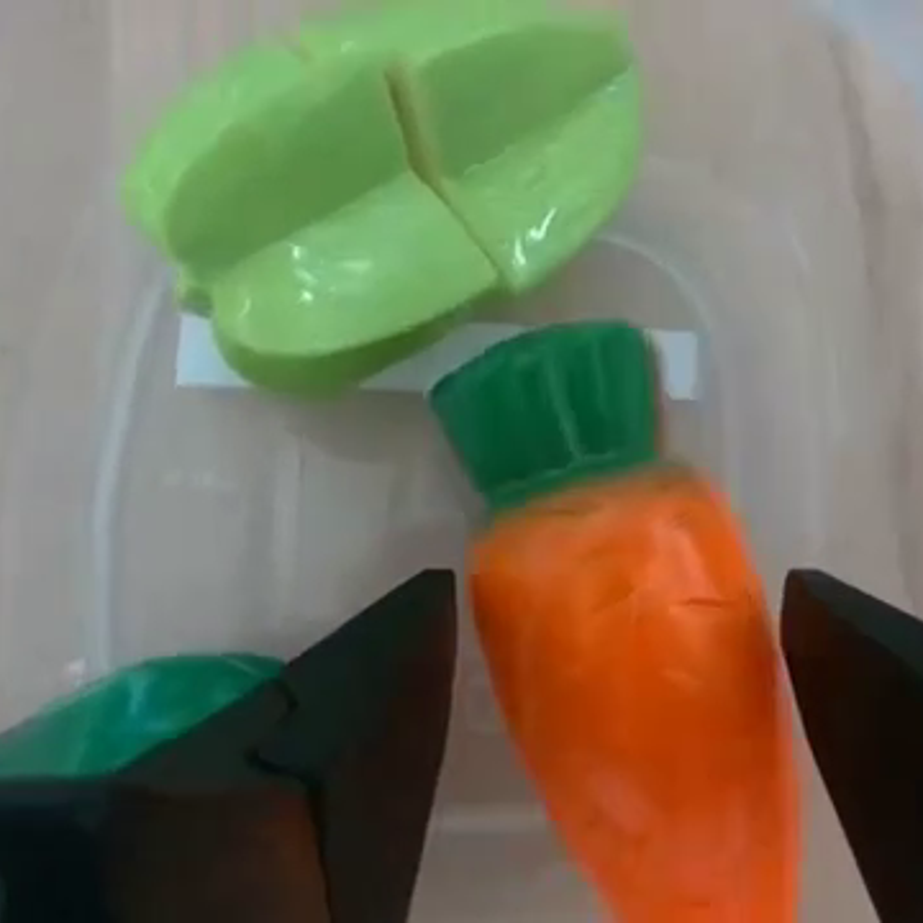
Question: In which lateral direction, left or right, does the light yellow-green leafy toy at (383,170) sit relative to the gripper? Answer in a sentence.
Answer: To bring the tool in line with the light yellow-green leafy toy at (383,170), nudge it left.

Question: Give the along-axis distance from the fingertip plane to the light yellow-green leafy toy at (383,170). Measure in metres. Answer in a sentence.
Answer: The light yellow-green leafy toy at (383,170) lies ahead of the gripper tips, along the gripper axis, by 0.009 metres.

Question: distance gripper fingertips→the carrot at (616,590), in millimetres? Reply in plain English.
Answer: Straight-line range from the fingertips to the carrot at (616,590): 15 millimetres.

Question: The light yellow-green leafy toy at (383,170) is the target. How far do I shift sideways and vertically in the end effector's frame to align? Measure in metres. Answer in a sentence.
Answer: The sideways and vertical offset from the gripper's axis to the light yellow-green leafy toy at (383,170) is 0.030 metres left and 0.055 metres up.

